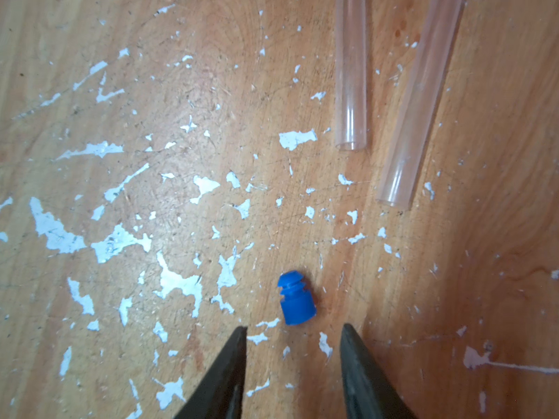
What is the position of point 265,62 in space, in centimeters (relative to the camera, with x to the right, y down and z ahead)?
(-0.8, -7.5, 12.8)

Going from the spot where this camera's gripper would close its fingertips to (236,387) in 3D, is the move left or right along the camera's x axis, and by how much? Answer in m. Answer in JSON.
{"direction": "left", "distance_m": 0.021}

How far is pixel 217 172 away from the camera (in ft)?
0.424

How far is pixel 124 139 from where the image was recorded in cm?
13.4

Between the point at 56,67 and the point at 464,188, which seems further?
the point at 56,67

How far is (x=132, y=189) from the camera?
5.25 inches

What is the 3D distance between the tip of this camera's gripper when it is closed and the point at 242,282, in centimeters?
4.3

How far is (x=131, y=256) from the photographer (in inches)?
5.23

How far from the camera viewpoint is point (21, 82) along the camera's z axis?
14.0 centimetres

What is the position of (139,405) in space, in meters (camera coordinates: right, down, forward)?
(-0.073, 0.097, 0.131)

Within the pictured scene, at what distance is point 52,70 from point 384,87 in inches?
7.28

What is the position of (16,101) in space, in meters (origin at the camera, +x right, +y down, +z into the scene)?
(-0.147, -0.056, 0.140)

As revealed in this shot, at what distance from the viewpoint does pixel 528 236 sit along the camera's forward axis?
0.376 ft

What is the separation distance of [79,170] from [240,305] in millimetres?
112

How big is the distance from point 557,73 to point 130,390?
10.89 inches

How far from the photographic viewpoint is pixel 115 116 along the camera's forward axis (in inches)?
5.31

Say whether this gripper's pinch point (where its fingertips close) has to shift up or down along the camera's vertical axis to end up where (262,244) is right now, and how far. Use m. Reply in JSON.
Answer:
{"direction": "up", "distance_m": 0.031}

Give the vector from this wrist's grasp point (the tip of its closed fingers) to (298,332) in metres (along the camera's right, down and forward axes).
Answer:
(0.003, 0.012, 0.028)

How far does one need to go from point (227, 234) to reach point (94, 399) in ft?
0.354

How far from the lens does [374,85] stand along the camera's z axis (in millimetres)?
123

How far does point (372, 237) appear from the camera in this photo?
0.122 meters

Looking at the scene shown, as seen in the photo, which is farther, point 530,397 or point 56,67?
point 56,67

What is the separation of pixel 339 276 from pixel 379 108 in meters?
0.086

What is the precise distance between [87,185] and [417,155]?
17.9 cm
